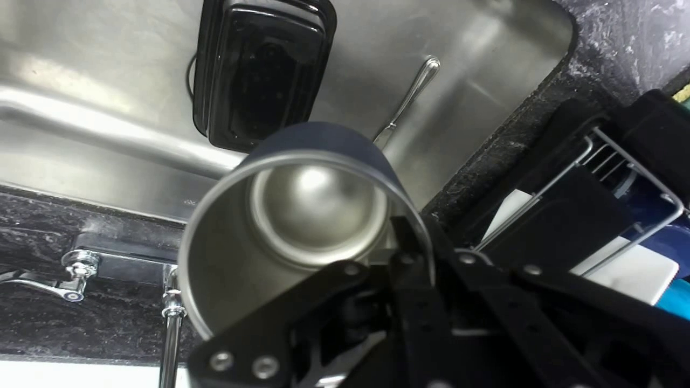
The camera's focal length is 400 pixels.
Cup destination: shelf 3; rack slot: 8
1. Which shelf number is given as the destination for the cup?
The cup should go to shelf 3.
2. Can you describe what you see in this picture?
A gripper is holding a metal cup over a stainless steel sink that contains a black container and a utensil, with a faucet on one side and a dish rack on the other.
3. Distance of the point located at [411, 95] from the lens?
0.545 m
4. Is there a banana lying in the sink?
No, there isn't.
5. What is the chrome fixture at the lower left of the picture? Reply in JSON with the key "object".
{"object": "faucet"}
